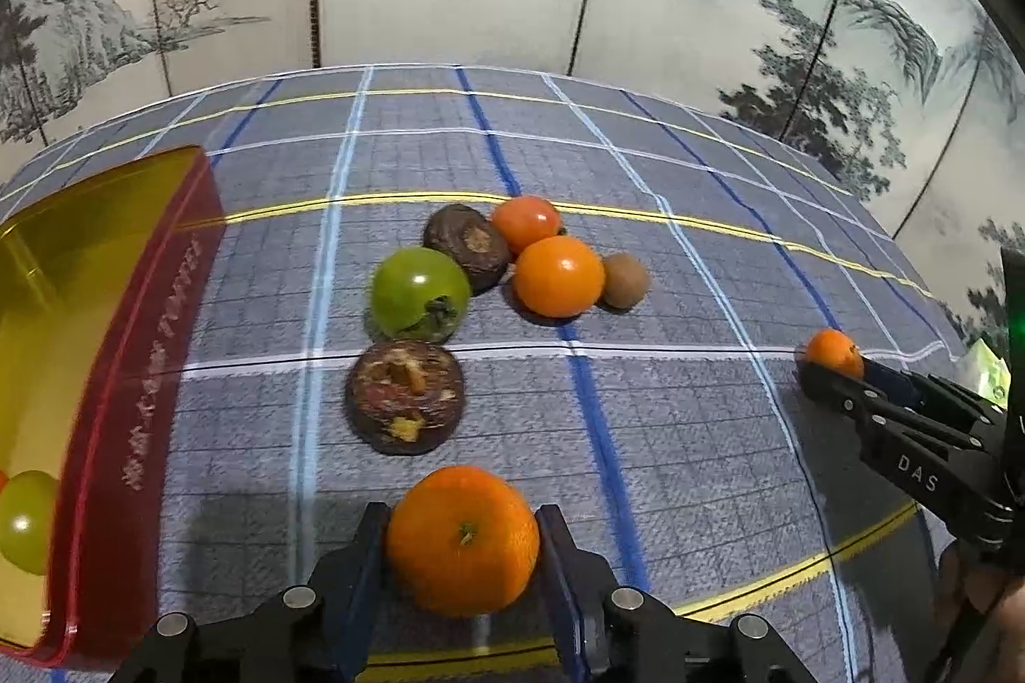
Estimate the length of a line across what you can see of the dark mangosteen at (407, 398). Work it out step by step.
True size ≈ 3.8 cm
Edges: (344, 398), (465, 398)
Size in pixels = 465 - 344 = 121 px
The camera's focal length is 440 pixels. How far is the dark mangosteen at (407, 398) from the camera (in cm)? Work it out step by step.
Distance = focal length * true size / size in pixels = 440 * 3.8 / 121 = 13.8 cm
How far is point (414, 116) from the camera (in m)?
0.299
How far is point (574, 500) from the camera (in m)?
0.138
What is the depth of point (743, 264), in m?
0.228
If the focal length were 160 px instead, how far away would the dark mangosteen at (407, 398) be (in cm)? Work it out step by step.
Distance = focal length * true size / size in pixels = 160 * 3.8 / 121 = 5.0 cm
